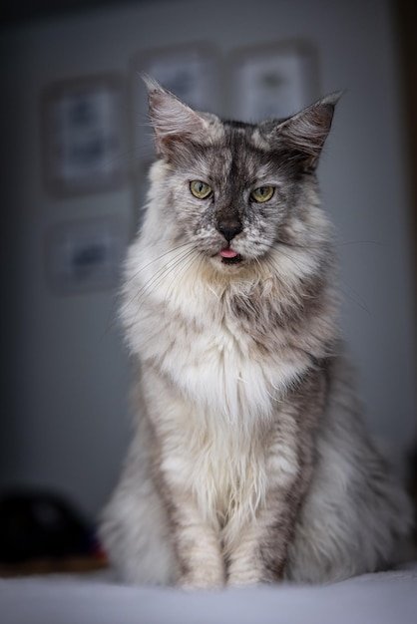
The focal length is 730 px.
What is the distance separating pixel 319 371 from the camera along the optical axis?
147cm

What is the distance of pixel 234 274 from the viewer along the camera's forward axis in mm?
1443

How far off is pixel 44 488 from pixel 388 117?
2.42 m

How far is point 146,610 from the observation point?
3.32ft

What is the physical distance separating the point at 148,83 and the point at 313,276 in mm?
505

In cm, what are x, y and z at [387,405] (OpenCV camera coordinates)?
(81, 42, 333)

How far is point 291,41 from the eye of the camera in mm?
3611

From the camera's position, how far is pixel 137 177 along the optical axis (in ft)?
12.0

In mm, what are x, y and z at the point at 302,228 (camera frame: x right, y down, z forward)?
(189, -167, 1471)

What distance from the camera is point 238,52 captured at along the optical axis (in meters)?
3.67

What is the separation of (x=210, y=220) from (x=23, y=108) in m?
2.82

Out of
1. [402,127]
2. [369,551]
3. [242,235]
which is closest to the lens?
[242,235]

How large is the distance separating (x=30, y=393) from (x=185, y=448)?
2384 millimetres

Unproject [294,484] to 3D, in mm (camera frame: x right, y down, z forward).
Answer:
(169, 338, 1434)

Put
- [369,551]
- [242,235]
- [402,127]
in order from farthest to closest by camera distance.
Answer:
[402,127]
[369,551]
[242,235]

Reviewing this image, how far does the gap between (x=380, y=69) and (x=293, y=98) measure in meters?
0.43

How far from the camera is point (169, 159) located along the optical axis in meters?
1.54

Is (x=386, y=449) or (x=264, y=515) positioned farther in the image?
(x=386, y=449)

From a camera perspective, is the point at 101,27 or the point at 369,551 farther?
the point at 101,27

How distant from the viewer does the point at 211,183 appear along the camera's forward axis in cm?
142

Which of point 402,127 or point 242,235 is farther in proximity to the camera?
point 402,127

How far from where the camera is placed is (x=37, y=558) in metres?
3.00

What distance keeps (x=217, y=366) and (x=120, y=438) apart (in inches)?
88.7
